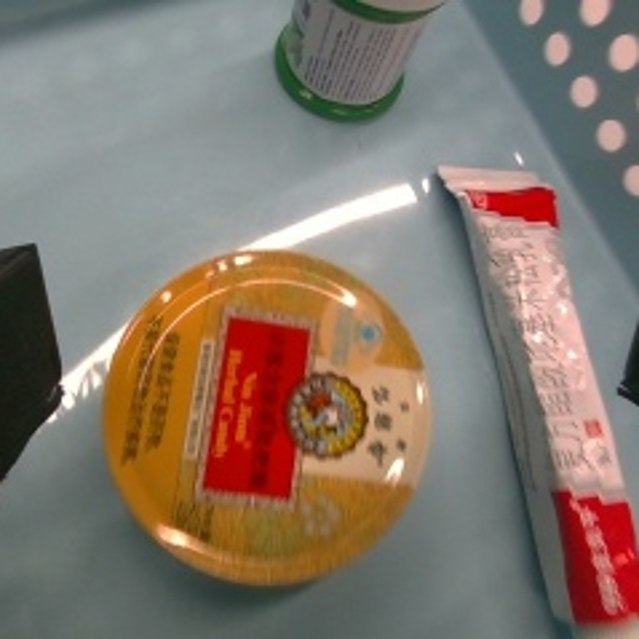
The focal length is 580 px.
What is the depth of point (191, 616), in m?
0.132
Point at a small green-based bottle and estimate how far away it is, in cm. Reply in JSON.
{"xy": [348, 52], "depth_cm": 14.7}
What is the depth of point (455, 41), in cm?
18.7
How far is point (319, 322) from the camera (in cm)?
12.8
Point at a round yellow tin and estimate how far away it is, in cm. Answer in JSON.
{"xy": [266, 413], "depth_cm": 12.2}
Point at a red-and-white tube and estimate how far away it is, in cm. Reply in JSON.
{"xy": [544, 389], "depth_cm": 14.1}
